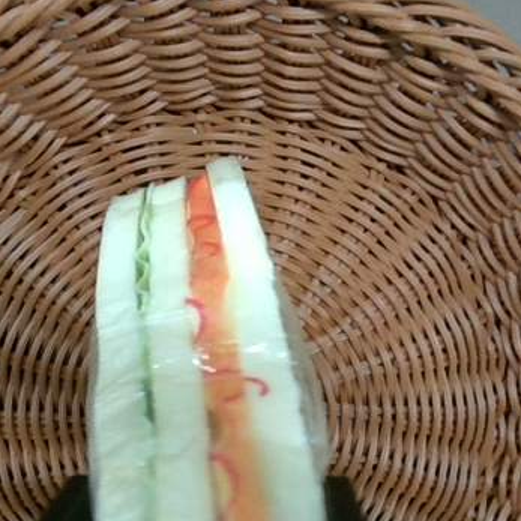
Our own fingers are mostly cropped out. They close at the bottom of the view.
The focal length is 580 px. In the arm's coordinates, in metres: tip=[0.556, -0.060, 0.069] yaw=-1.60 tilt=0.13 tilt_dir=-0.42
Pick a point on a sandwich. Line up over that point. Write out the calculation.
Sandwich: pixel (203, 445)
Going straight down, the gripper lands at: (213, 502)
Gap right in the picture ~ -0.001 m
Gap up in the picture ~ 0.027 m
Picture right, in the arm's axes = (cos(yaw), sin(yaw)) = (cos(-1.60), sin(-1.60)) = (-0.029, -1.000)
Picture up, in the arm's axes = (-sin(yaw), cos(yaw)) = (1.000, -0.029)
Move = gap right * picture right + gap up * picture up = -0.001 * (-0.029, -1.000) + 0.027 * (1.000, -0.029) = (0.027, 0.000) m
Goal = tip + move = (0.556, -0.060) + (0.027, 0.000) = (0.583, -0.060) m
Length of the move = sqrt(0.027**2 + 0.000**2) = 0.027 m
Lined up before moving (within 0.02 m)? 0.027 >= 0.02, so no
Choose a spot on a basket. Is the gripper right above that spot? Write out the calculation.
Basket: pixel (478, 234)
Going straight down, the gripper lands at: (213, 502)
Gap right in the picture ~ 0.097 m
Gap up in the picture ~ 0.078 m
Picture right, in the arm's axes = (cos(yaw), sin(yaw)) = (cos(-1.60), sin(-1.60)) = (-0.029, -1.000)
Picture up, in the arm's axes = (-sin(yaw), cos(yaw)) = (1.000, -0.029)
Move = gap right * picture right + gap up * picture up = 0.097 * (-0.029, -1.000) + 0.078 * (1.000, -0.029) = (0.075, -0.099) m
Goal = tip + move = (0.556, -0.060) + (0.075, -0.099) = (0.631, -0.159) m
Length of the move = sqrt(0.075**2 + (-0.099)**2) = 0.124 m
Lined up (within 0.02 m)? 0.124 >= 0.02, so no
